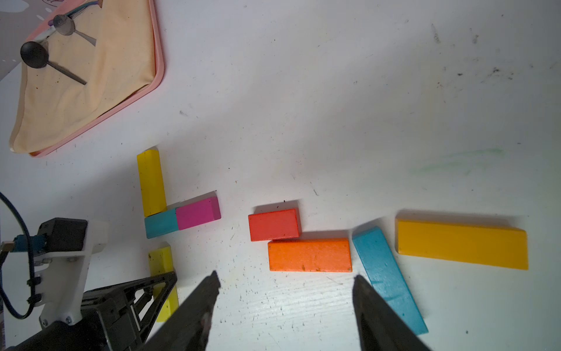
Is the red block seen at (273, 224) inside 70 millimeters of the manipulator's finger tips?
no
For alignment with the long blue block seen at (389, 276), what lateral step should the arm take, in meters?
right: 0.103
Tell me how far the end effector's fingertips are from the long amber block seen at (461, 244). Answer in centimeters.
17.4
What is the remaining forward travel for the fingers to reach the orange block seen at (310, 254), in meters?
0.090
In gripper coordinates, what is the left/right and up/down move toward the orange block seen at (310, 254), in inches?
right: 1.2, down: 3.1
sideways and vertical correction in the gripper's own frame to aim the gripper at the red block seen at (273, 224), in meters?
left: 0.008, down: 0.061
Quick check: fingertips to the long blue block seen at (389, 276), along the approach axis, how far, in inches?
2.6
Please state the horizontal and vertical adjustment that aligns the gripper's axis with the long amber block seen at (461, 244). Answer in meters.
right: 0.156, down: 0.039
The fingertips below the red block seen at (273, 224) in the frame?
yes
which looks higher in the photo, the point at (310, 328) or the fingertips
the fingertips
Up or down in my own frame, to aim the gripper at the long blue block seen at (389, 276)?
down
